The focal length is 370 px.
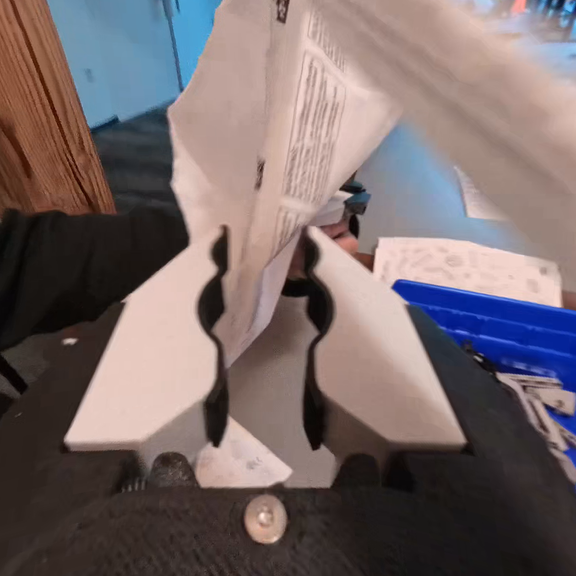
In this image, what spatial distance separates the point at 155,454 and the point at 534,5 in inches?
264.53

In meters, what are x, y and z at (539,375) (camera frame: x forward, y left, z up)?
(0.421, -0.266, -0.091)

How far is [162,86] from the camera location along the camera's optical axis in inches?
145.20

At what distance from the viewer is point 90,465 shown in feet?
0.196

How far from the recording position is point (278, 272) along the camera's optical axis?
15.2 cm

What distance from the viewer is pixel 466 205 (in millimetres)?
668

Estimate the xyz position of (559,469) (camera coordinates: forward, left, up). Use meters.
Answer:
(0.065, -0.043, -0.029)

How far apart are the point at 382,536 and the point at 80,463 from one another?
0.047 m

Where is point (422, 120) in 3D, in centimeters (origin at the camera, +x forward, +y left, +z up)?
(7.1, -2.6, 3.3)

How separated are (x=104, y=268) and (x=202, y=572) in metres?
0.382

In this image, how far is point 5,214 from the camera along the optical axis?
1.150 feet

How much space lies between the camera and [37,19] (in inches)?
21.49

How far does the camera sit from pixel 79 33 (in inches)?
106.84

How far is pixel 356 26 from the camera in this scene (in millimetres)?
75

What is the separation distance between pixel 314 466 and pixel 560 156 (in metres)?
0.360

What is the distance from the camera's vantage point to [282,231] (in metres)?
0.128
